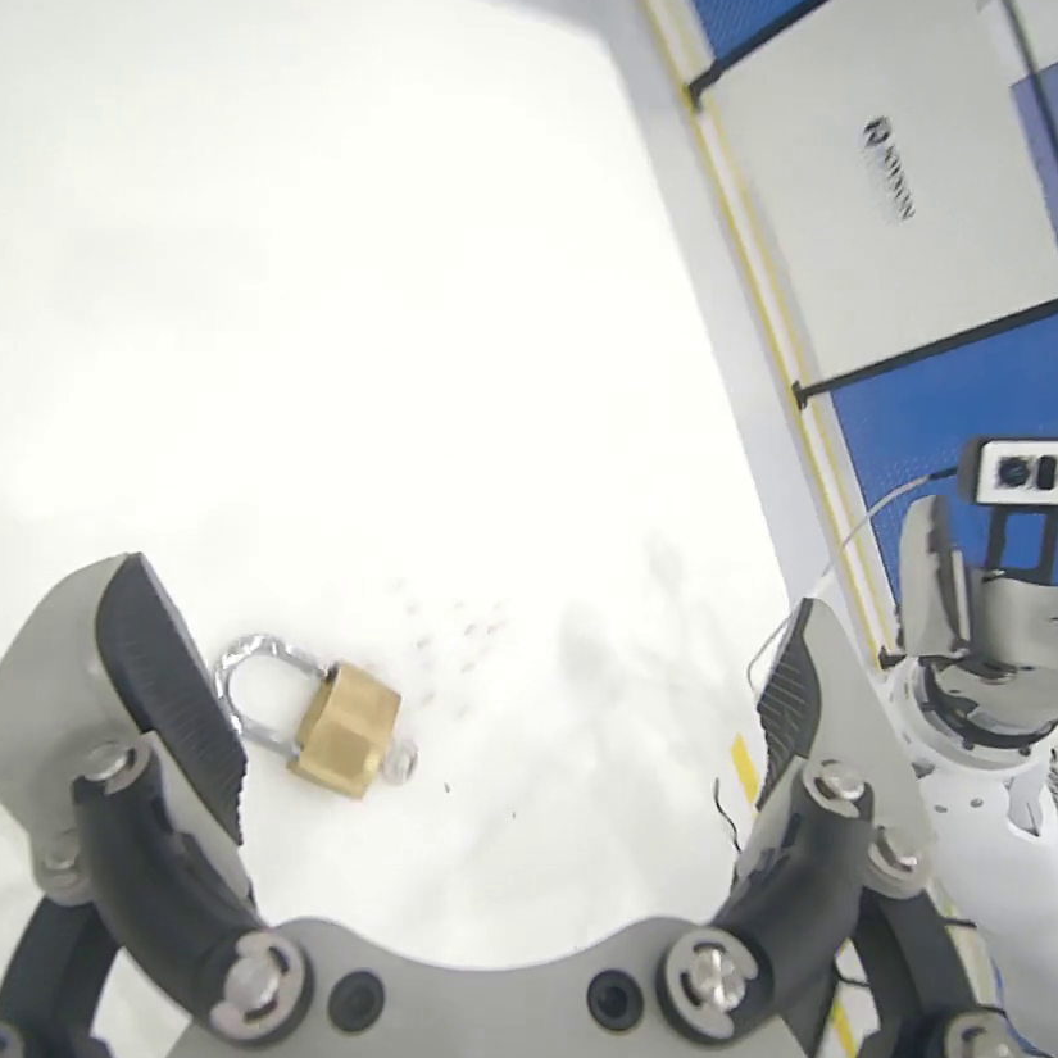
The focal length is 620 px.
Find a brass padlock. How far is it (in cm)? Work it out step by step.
Location: (346, 744)
Edges: (293, 772), (336, 662)
Apparent size = √((336 - 293)² + (772 - 662)²) = 118 px
Real size ≈ 4.4 cm
Depth = focal length · real size / apparent size = 620 · 4.4 / 118 = 23.1 cm
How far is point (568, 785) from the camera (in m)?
0.35
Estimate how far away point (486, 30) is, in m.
0.40
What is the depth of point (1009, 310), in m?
2.20
